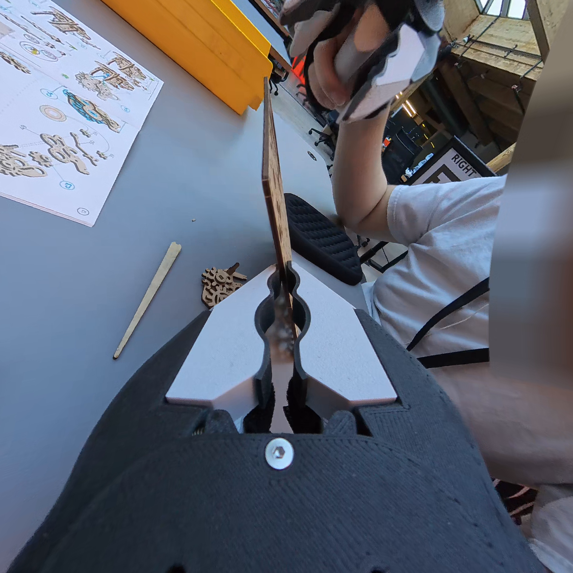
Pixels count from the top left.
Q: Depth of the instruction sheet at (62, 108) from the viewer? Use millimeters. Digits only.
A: 203
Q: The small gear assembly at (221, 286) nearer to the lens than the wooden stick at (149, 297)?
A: No.
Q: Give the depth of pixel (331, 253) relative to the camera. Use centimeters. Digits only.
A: 36.7
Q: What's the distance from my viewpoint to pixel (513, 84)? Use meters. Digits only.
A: 4.620
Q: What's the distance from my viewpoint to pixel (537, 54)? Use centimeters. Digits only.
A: 409.6
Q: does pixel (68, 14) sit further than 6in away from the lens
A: Yes.
